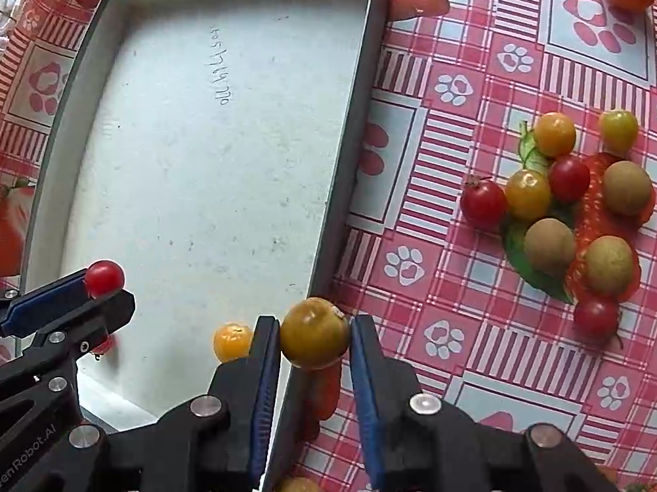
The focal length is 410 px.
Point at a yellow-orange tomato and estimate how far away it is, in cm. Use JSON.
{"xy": [313, 332], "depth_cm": 11.0}
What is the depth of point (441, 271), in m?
0.181
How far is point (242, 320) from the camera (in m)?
0.204
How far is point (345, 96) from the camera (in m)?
0.200
